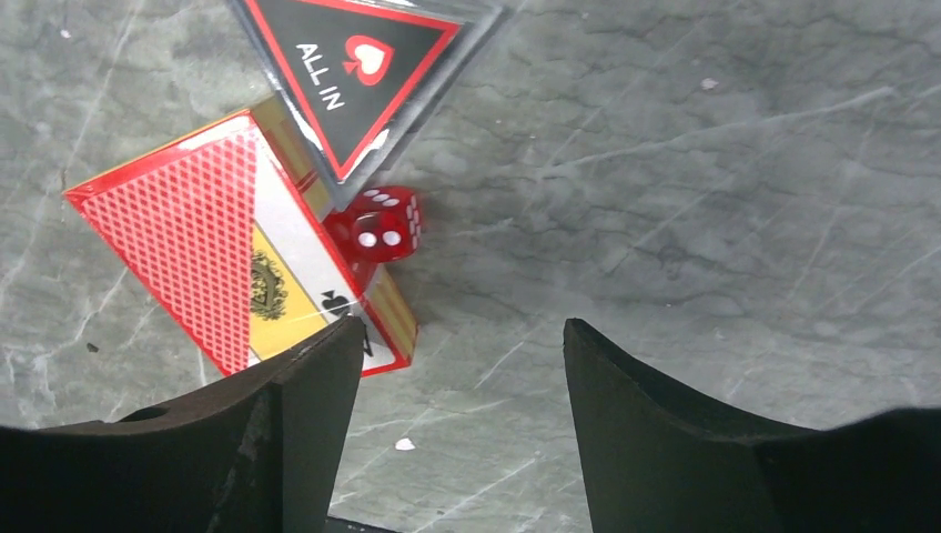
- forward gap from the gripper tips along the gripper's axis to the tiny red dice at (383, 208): 1.9 cm
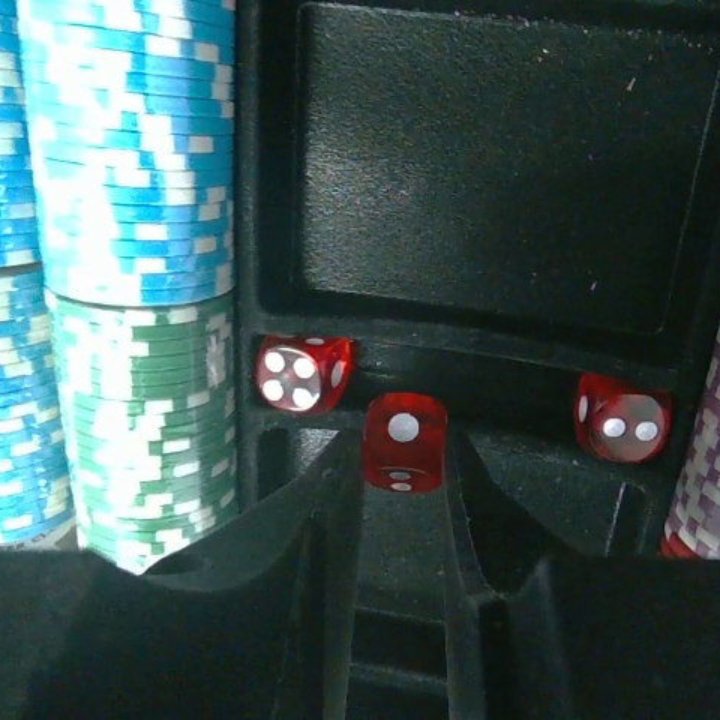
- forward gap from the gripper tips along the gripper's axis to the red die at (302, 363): 1.3 cm
